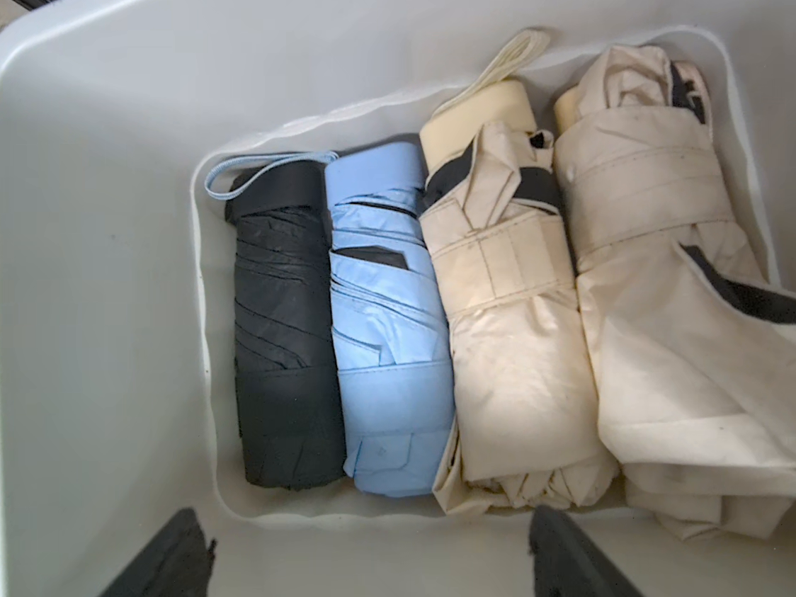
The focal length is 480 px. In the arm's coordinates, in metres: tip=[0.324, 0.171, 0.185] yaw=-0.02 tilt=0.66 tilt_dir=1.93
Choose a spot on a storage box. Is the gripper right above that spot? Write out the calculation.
Storage box: pixel (246, 45)
Where the gripper would land: (449, 435)
Error right in the picture ≈ -0.065 m
Error up in the picture ≈ 0.141 m
Picture right, in the arm's axes = (cos(yaw), sin(yaw)) = (cos(-0.02), sin(-0.02)) = (1.000, -0.020)
Picture up, in the arm's axes = (-sin(yaw), cos(yaw)) = (0.020, 1.000)
Move = error right × picture right + error up × picture up = -0.065 × (1.000, -0.020) + 0.141 × (0.020, 1.000) = (-0.062, 0.142) m
Target = tip + move = (0.324, 0.171) + (-0.062, 0.142) = (0.262, 0.313) m
Distance to move = √((-0.062)² + 0.142²) = 0.155 m
Lined up (within 0.02 m)? 0.155 ≥ 0.02, so no
